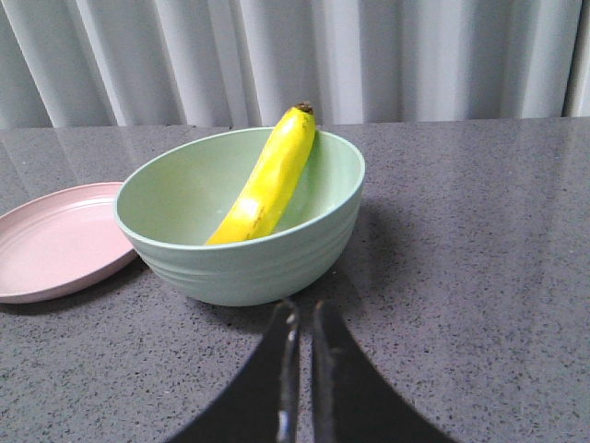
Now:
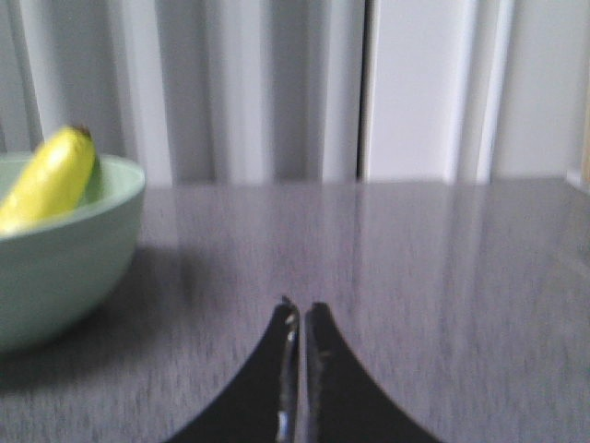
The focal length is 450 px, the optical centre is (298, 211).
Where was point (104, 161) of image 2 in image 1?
[321, 131]
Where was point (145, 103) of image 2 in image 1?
[341, 46]
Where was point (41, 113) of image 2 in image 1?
[254, 62]
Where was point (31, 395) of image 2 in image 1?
hidden
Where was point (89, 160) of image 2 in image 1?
[312, 134]
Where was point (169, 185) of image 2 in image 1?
[360, 122]
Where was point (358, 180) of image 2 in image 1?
[565, 115]
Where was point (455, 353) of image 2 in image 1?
out of view
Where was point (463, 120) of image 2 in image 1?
out of view
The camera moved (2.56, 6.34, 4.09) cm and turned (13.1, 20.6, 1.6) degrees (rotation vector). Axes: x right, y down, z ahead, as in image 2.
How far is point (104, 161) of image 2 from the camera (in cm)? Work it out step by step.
Same point in image 1: (321, 131)
Lens distortion: small
With the camera's turn undone = (321, 131) rotated by (-13.1, -20.6, -1.6) degrees = (154, 236)
Parallax in y = 236 − 161 = 75 px
Pixels from centre = 236 − 211 = 25 px
Depth = (focal length × move down − pixels from centre × move ahead) / parallax = (450 × 6.34 − 25 × 4.09) / 75 = (2853 − 102.25) / 75 = 2750.75 / 75 = 36.7 cm
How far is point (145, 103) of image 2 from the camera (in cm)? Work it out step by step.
Same point in image 1: (341, 46)
Lens distortion: small
With the camera's turn undone = (341, 46) rotated by (-13.1, -20.6, -1.6) degrees = (175, 154)
Parallax in y = 154 − 103 = 51 px
Pixels from centre = 154 − 211 = -57 px
Depth = (focal length × move down − pixels from centre × move ahead) / parallax = (450 × 6.34 − (-57) × 4.09) / 51 = (2853 − (-233.13)) / 51 = 3086.13 / 51 = 60.5 cm
